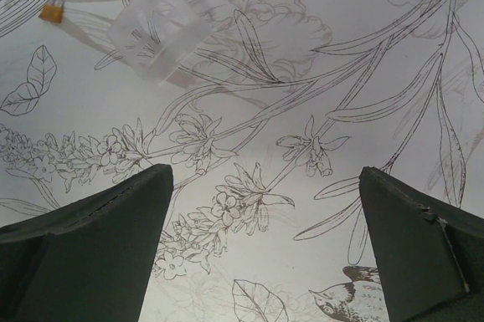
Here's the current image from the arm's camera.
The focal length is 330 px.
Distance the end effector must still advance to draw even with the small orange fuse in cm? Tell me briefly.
Something like 16.7 centimeters.
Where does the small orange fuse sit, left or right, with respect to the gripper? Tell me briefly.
Left!
